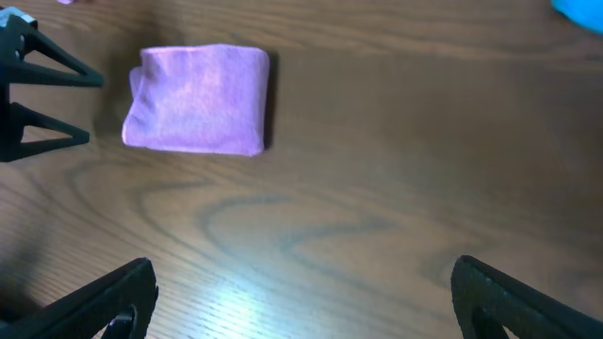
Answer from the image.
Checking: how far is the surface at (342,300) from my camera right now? About 278mm.
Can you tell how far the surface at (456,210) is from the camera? 275mm.
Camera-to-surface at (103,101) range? Looks like 414mm.
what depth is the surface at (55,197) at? It's about 391mm away.
